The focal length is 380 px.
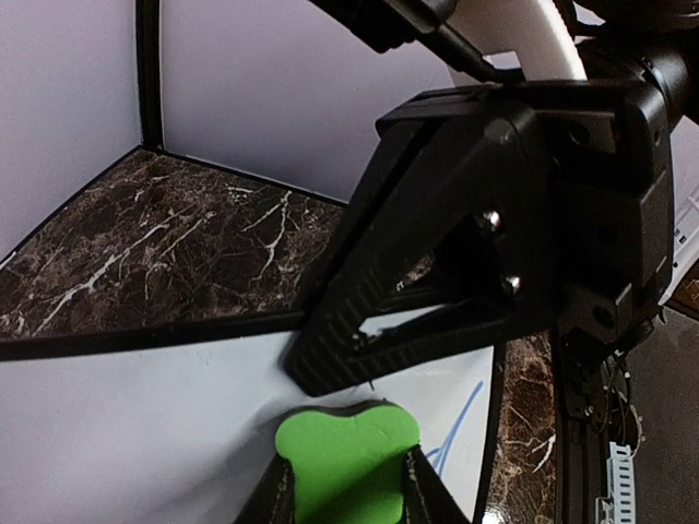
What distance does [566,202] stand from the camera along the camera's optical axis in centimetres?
8.1

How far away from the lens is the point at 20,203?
38.3 centimetres

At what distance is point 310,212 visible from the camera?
52.7 centimetres

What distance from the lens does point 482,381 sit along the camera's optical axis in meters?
0.12

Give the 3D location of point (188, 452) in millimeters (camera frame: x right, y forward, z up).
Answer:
(-42, 89, -52)

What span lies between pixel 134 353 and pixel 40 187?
0.52m

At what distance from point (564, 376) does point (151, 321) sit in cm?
47.5

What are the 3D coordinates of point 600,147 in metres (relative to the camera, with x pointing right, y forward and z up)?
(0.058, 0.067, 0.026)

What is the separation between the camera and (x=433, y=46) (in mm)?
82

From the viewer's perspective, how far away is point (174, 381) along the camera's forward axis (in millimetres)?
87

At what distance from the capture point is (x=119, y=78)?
49.2cm

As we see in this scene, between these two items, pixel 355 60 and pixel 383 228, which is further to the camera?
pixel 355 60

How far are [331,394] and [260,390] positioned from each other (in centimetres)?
2.0

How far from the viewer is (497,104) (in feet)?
0.26

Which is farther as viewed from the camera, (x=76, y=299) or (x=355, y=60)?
(x=355, y=60)

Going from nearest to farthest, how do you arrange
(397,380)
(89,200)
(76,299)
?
(397,380), (76,299), (89,200)

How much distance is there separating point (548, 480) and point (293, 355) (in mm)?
361
